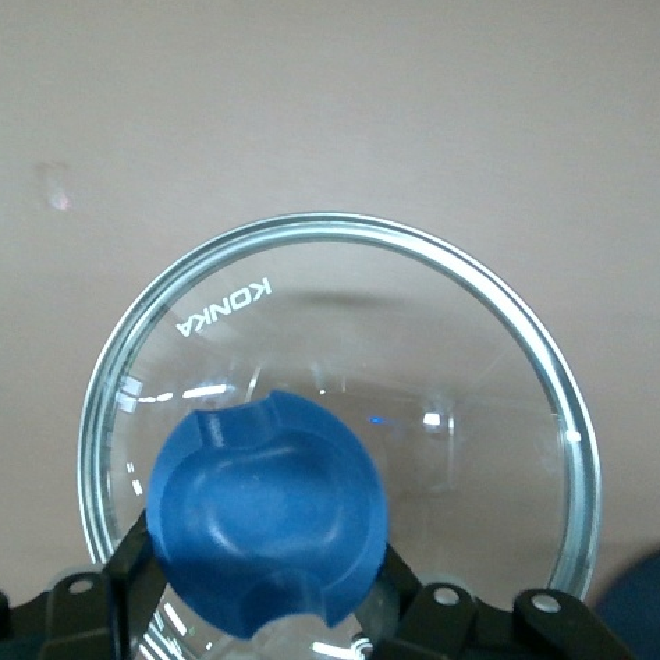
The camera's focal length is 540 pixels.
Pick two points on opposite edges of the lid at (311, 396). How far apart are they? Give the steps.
Physical span ~ 16.7 cm
Endpoints: (94, 372), (591, 429)
Span in the image = sqrt((591 - 94)**2 + (429 - 372)**2) = 500 px
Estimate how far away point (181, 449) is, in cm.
13.0
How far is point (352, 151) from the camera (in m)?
0.31
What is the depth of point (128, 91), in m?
0.32
